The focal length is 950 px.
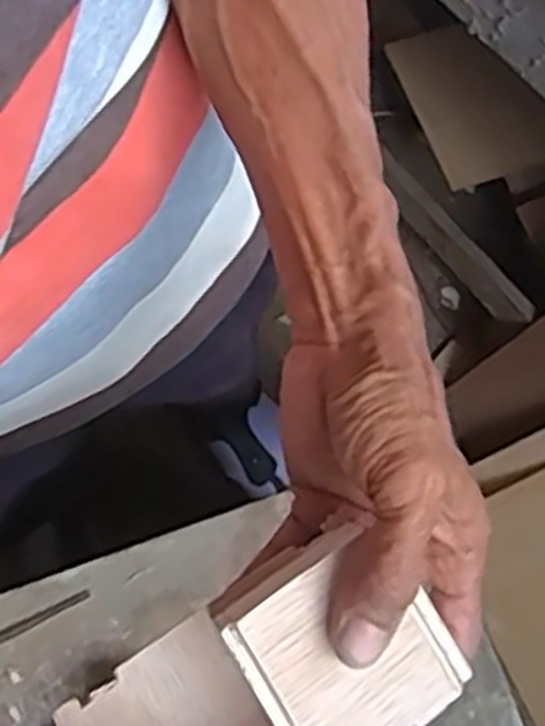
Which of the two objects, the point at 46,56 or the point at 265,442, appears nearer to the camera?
the point at 46,56

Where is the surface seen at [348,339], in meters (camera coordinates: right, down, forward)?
(0.028, -0.009, 0.347)

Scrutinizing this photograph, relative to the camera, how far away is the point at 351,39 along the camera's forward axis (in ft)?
1.140

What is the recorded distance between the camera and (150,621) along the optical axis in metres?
0.634

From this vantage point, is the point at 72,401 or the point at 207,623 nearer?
the point at 207,623

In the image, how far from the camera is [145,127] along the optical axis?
0.382 metres

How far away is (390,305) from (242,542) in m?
0.338

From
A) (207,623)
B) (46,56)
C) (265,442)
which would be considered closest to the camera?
(46,56)

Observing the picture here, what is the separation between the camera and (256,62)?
0.350 m

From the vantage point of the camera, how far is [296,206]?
35.5 centimetres

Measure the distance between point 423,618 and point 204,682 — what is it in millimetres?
82

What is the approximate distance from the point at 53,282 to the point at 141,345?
0.330ft

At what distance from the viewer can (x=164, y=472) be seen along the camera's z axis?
1.173m

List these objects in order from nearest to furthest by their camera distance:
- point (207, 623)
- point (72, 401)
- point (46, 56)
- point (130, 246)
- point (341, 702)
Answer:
point (46, 56) → point (341, 702) → point (207, 623) → point (130, 246) → point (72, 401)

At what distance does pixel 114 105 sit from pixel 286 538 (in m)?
0.184

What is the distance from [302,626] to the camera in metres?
0.322

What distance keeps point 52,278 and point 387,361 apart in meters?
0.145

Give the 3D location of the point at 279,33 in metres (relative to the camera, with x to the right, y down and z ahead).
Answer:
(0.003, -0.124, 0.342)

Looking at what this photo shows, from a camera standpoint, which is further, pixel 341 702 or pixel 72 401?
pixel 72 401

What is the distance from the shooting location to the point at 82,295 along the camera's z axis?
41.1cm

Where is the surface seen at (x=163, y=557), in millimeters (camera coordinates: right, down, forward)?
(-71, 123, 645)

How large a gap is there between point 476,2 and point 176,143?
1.322ft

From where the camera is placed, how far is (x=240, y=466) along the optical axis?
118.0 centimetres
